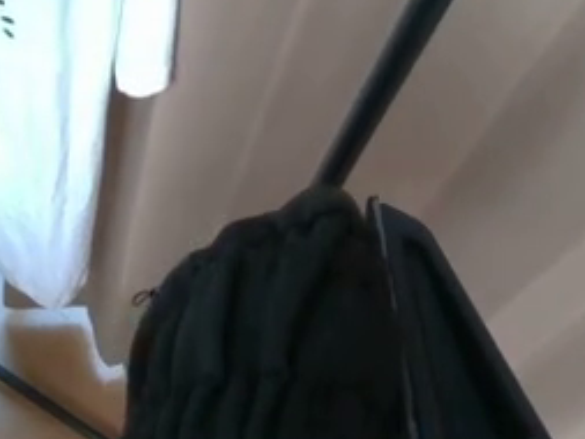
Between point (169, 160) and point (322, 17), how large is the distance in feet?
0.855

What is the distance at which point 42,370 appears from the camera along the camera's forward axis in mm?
1266

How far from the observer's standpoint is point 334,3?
0.695 metres

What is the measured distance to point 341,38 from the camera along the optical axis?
0.701m

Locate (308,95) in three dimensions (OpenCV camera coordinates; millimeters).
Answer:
(17, -125, 772)

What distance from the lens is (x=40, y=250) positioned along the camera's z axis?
903 millimetres

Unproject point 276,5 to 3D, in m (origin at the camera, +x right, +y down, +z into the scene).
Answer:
(-0.015, -0.206, 0.735)

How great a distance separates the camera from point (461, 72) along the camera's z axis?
659 millimetres

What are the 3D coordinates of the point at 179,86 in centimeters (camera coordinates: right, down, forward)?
(-11.6, -13.6, 77.9)

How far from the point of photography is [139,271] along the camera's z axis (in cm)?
105.0

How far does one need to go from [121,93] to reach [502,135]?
0.371m

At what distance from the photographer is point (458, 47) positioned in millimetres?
632

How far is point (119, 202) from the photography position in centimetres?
90.4

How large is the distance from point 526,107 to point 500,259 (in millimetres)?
164

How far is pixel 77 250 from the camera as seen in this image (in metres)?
0.914

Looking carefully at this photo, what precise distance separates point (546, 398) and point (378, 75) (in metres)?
0.533

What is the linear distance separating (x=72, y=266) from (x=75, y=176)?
172 millimetres
